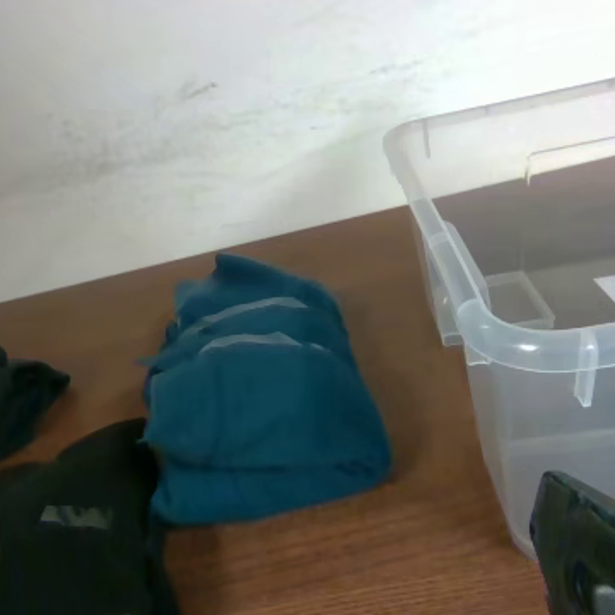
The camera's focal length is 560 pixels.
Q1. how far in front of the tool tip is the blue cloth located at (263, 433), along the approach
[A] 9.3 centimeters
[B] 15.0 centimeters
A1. [B]

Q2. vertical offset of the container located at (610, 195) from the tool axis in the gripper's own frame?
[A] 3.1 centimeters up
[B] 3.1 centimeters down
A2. [B]

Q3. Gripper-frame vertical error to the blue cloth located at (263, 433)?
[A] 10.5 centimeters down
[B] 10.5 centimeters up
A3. [A]

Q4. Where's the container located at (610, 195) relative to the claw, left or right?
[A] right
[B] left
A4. [A]

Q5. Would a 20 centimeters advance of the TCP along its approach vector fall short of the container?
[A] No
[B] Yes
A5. [B]

